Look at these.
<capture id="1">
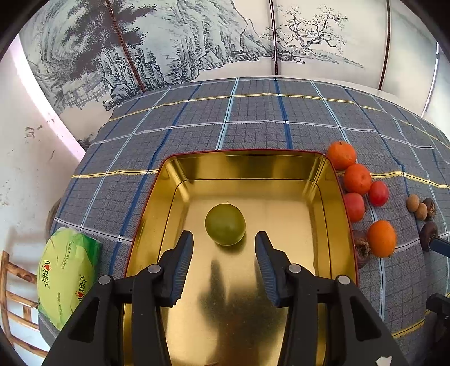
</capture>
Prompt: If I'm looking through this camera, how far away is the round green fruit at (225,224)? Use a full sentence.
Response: The round green fruit at (225,224) has a depth from the camera of 14.3 centimeters.

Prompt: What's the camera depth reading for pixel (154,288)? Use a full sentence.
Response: The image puts pixel (154,288) at a depth of 6.6 centimeters.

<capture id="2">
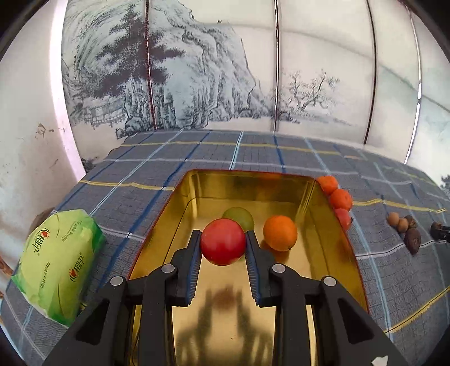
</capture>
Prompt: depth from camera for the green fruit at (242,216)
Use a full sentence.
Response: The green fruit at (242,216) lies at roughly 17.4 centimeters from the camera.

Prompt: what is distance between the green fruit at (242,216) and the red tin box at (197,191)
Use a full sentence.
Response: The 3D distance between the green fruit at (242,216) and the red tin box at (197,191) comes to 8.8 centimeters.

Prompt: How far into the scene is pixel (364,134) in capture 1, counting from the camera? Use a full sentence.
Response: Seen from the camera, pixel (364,134) in capture 1 lies at a depth of 22.3 centimeters.

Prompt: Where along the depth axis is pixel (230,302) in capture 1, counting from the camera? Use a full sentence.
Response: Pixel (230,302) in capture 1 has a depth from the camera of 13.3 centimeters.

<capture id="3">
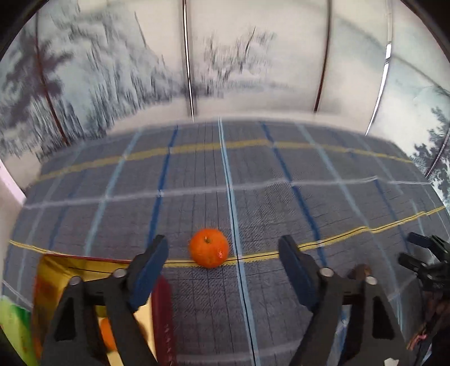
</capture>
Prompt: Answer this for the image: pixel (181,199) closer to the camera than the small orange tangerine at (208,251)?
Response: No.

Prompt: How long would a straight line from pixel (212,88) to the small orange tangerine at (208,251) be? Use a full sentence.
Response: The actual distance between pixel (212,88) and the small orange tangerine at (208,251) is close to 49.8 centimeters.

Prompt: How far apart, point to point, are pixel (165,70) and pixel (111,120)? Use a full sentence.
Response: The distance from pixel (165,70) to pixel (111,120) is 23.3 centimeters.

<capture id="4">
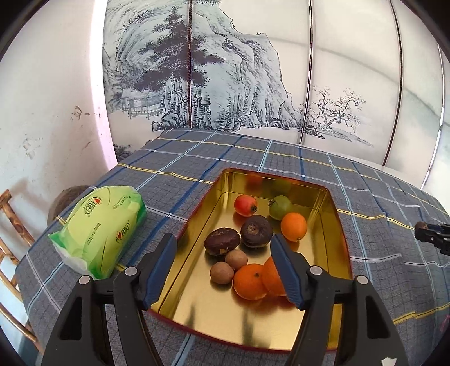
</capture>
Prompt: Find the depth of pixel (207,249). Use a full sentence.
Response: From the lens, pixel (207,249) is about 18.2 centimeters away.

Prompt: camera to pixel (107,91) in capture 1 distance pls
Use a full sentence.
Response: The depth of pixel (107,91) in capture 1 is 47.3 centimeters.

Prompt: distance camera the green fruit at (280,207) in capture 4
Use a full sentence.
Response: The green fruit at (280,207) in capture 4 is at a depth of 23.3 centimeters.

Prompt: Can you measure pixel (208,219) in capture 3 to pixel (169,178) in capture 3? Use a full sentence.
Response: The actual distance between pixel (208,219) in capture 3 and pixel (169,178) in capture 3 is close to 10.5 centimeters.

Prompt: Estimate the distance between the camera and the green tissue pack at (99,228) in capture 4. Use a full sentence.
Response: By my estimate, the green tissue pack at (99,228) in capture 4 is 15.0 centimeters from the camera.

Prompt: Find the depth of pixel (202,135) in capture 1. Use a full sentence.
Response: The scene depth at pixel (202,135) in capture 1 is 26.8 centimeters.

